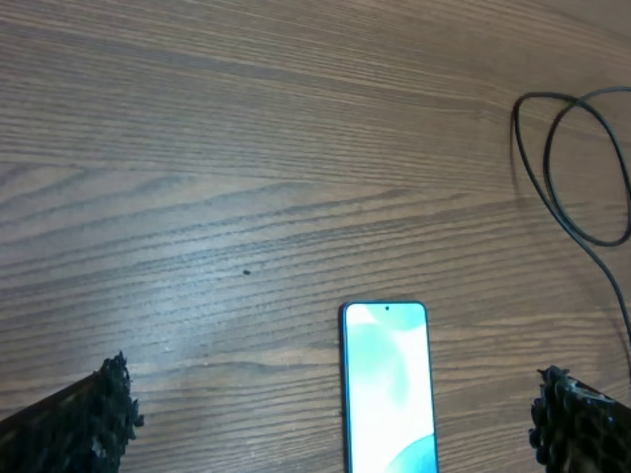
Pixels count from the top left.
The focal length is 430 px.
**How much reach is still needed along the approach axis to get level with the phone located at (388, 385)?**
16.8 centimeters

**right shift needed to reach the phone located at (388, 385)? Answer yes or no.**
yes

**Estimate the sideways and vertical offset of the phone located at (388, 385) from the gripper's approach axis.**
3.5 centimeters right, 16.3 centimeters down

